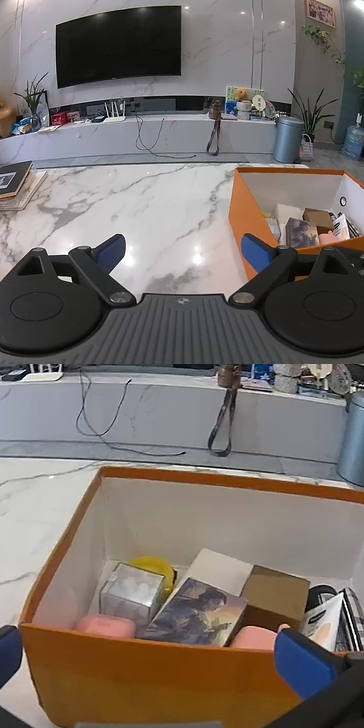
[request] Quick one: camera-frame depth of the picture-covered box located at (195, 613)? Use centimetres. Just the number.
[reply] 30.7
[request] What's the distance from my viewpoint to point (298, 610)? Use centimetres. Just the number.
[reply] 32.7
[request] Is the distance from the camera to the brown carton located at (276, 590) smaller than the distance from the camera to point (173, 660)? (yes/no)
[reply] no
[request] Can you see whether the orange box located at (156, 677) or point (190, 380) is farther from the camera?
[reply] point (190, 380)
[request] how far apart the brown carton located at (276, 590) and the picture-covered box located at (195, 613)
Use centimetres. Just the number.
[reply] 8.6
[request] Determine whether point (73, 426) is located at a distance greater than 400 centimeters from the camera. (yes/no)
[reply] no
